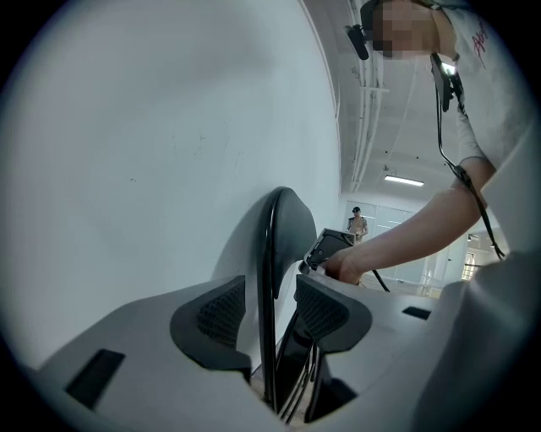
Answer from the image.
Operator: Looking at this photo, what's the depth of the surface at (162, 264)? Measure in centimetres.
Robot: 10 centimetres
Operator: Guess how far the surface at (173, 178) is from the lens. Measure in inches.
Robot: 4 inches
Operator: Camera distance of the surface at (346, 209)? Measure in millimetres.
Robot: 3837 millimetres
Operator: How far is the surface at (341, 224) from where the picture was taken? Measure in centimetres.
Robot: 383 centimetres
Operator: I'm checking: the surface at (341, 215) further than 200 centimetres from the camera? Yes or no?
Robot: Yes
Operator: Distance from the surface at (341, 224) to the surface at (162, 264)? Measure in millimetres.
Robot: 4463 millimetres
